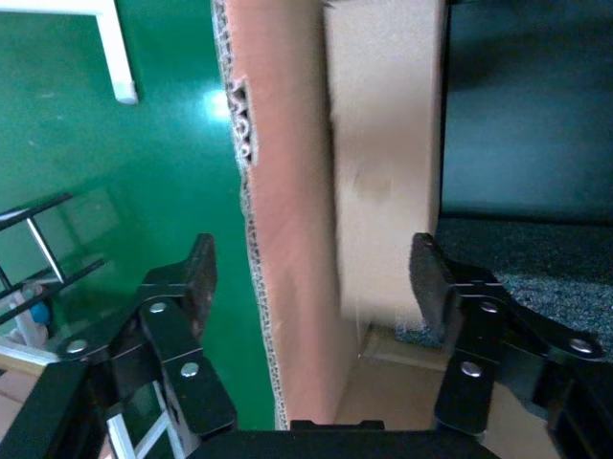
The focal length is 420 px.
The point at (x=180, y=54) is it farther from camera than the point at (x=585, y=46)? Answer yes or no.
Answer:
Yes
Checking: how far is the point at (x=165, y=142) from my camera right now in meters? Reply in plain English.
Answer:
1.41 m from the camera.
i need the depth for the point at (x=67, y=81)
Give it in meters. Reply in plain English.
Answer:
Looks like 1.43 m.
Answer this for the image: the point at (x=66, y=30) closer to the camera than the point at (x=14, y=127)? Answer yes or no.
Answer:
Yes
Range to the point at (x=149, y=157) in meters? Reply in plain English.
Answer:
Approximately 1.46 m.
